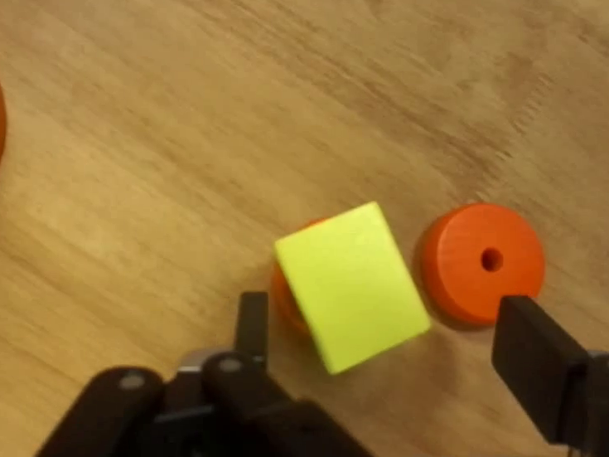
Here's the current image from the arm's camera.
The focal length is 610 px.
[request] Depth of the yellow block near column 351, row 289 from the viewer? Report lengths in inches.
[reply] I'd estimate 5.6 inches.
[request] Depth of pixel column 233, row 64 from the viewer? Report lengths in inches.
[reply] I'd estimate 7.5 inches.
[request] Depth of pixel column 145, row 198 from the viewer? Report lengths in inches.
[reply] I'd estimate 6.9 inches.
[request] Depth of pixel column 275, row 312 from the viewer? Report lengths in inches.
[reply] I'd estimate 7.0 inches.
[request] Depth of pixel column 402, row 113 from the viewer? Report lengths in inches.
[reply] I'd estimate 7.9 inches.
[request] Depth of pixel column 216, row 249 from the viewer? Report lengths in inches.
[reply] I'd estimate 7.0 inches.
